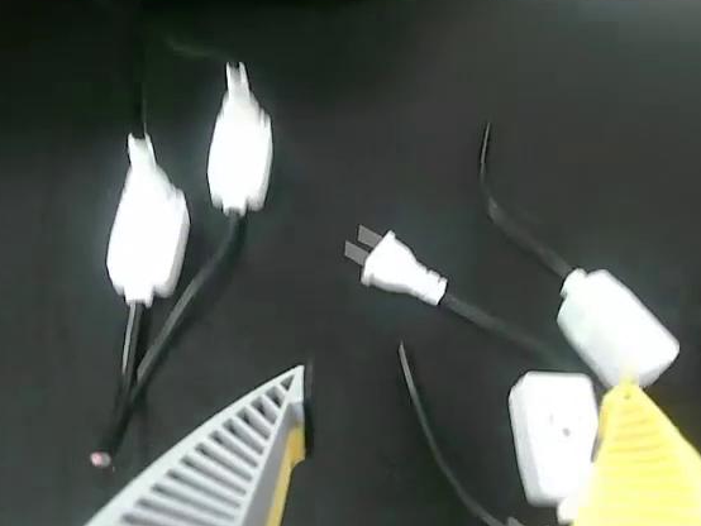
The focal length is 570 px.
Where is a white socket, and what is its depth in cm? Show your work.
Pixel: (552, 434)
Edge pixels: (548, 372), (566, 497)
Apparent size = √((566 − 548)² + (497 − 372)²) = 126 px
Physical size ≈ 4.8 cm
Distance from the camera = focal length × physical size ÷ apparent size = 570 × 4.8 ÷ 126 = 21.7 cm
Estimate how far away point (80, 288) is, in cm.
26.5
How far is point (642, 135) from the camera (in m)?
0.341
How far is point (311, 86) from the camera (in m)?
0.345
